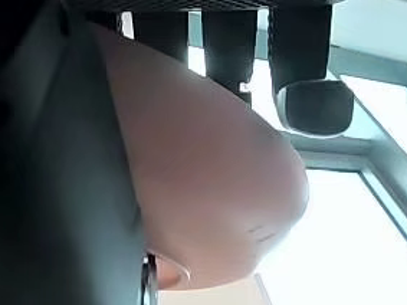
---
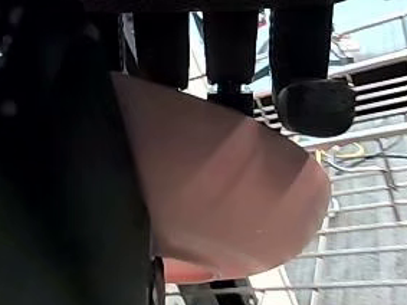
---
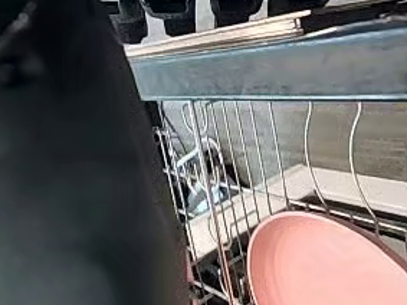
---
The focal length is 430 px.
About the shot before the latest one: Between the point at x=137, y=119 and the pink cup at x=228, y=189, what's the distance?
approx 2.5 cm
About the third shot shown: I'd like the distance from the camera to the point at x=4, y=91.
Close to 4.8 cm.
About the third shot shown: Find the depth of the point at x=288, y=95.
About 16.6 cm from the camera.
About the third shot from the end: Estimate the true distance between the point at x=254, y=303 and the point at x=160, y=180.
Just about 95.8 cm.
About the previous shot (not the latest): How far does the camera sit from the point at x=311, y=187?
It's roughly 10.4 cm from the lens.
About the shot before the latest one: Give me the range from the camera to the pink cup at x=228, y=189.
Depth: 9.3 cm.
